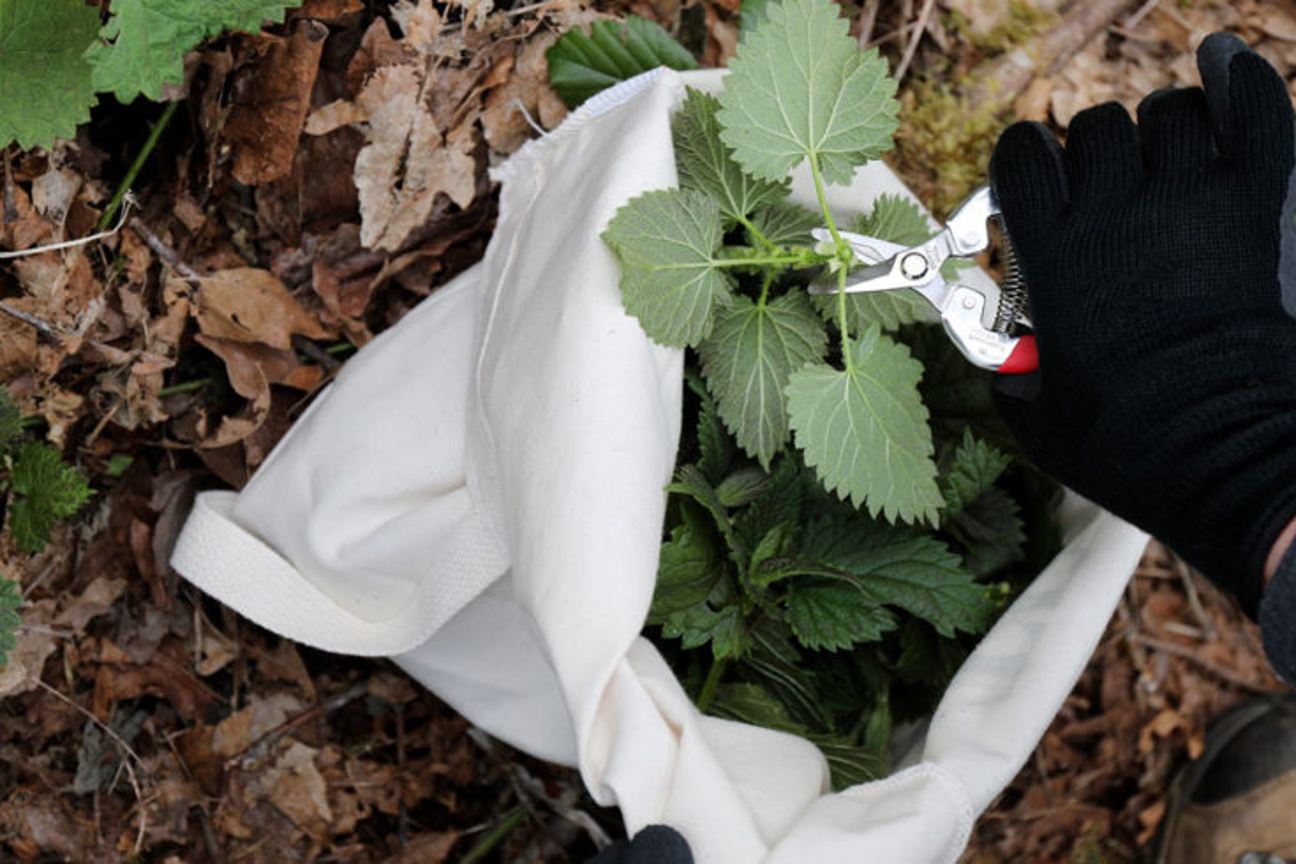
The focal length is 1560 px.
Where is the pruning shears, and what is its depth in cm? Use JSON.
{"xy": [951, 298], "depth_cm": 54.8}
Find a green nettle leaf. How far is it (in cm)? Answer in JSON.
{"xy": [868, 429], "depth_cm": 54.4}
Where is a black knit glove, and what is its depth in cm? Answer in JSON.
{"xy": [1176, 312], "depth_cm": 52.7}
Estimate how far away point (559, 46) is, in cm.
64.1
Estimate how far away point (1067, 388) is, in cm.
53.3
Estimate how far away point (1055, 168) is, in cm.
53.5
